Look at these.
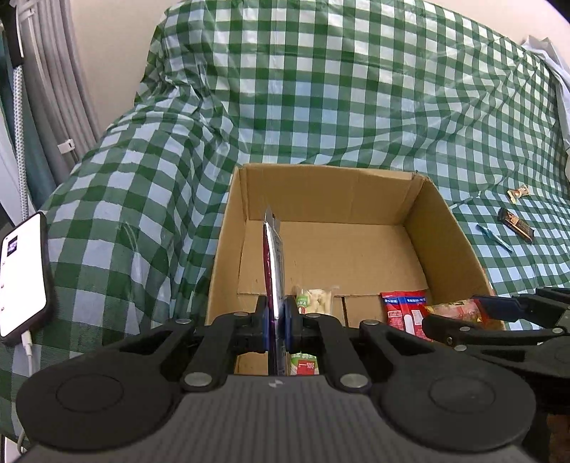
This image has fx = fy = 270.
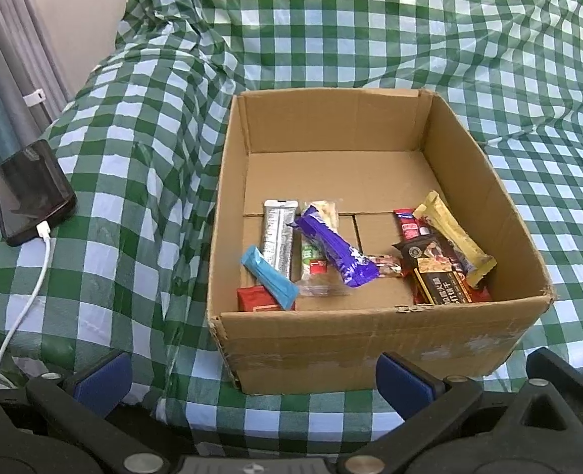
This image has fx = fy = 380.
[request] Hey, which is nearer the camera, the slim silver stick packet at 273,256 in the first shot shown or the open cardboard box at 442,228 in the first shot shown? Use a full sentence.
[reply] Between the open cardboard box at 442,228 in the first shot shown and the slim silver stick packet at 273,256 in the first shot shown, the nearer to the camera turns out to be the slim silver stick packet.
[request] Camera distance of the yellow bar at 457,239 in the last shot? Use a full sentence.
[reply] From where the picture was taken, the yellow bar at 457,239 in the last shot is about 37.8 cm away.
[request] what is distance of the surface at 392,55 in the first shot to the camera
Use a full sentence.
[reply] The estimated depth of the surface at 392,55 in the first shot from the camera is 44.7 cm.
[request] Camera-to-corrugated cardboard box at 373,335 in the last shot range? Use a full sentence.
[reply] The camera sees the corrugated cardboard box at 373,335 in the last shot at a depth of 26.5 cm.
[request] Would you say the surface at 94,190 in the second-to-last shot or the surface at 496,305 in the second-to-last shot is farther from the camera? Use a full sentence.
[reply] Comparing the surface at 94,190 in the second-to-last shot with the surface at 496,305 in the second-to-last shot, the object at greater depth is the surface at 94,190 in the second-to-last shot.
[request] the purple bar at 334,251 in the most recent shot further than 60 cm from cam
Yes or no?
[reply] no
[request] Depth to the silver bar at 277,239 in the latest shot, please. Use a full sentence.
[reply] In camera coordinates, the silver bar at 277,239 in the latest shot has a depth of 41.3 cm.
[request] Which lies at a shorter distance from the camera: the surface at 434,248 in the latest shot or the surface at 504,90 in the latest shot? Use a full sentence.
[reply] Of the surface at 434,248 in the latest shot and the surface at 504,90 in the latest shot, the shallower in depth is the surface at 434,248 in the latest shot.
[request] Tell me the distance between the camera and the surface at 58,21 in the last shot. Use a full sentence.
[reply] Looking through the camera, the surface at 58,21 in the last shot is about 75.4 cm away.
